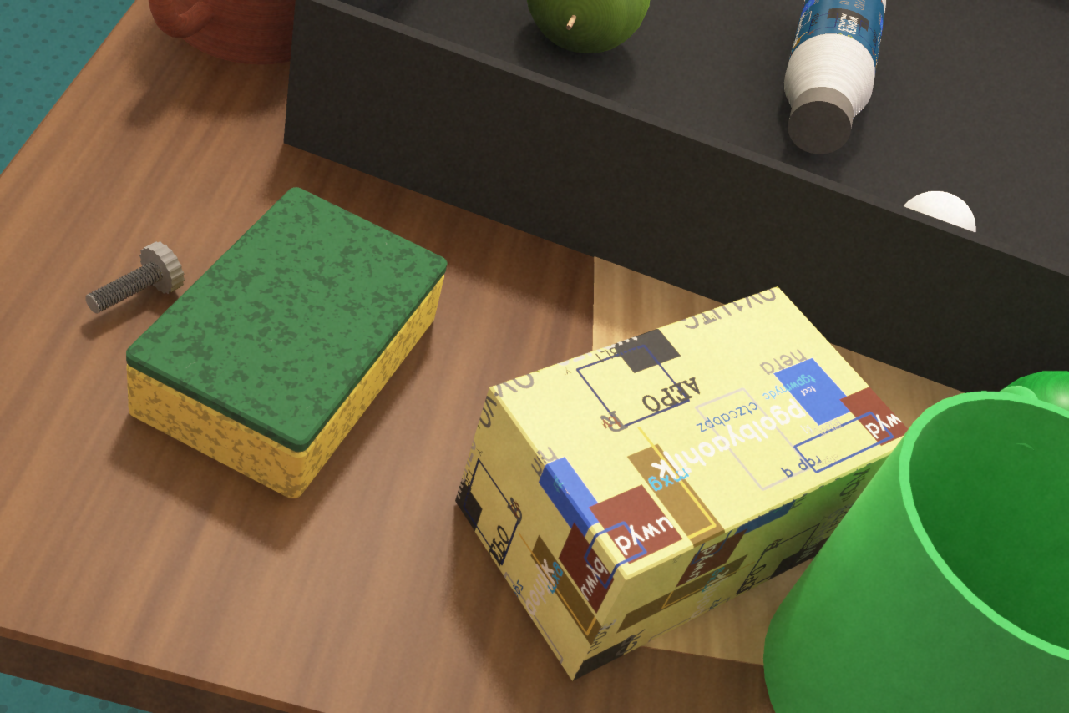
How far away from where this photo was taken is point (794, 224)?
1.590ft

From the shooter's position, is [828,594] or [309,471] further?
[309,471]

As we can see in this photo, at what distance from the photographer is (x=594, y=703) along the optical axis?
386 millimetres

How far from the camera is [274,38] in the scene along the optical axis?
1.819 feet

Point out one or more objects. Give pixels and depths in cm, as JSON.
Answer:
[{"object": "box", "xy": [670, 472], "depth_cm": 37.0}, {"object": "sponge", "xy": [285, 341], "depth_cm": 41.3}]

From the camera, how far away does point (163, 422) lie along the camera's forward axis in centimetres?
41.1

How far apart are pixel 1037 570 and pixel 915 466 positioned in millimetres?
61

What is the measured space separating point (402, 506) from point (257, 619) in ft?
0.21

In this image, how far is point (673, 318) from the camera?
1.675ft

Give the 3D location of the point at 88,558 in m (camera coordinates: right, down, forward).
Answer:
(-0.140, 0.064, 0.381)

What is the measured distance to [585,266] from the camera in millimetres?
521

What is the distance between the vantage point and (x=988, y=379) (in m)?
0.51

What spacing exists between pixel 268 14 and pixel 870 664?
379 mm

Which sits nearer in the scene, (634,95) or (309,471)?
(309,471)

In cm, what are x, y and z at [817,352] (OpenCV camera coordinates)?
(9.8, -0.1, 42.0)

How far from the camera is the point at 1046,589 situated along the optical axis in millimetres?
399

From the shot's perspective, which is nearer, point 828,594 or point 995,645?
point 995,645

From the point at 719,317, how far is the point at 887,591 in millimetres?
121
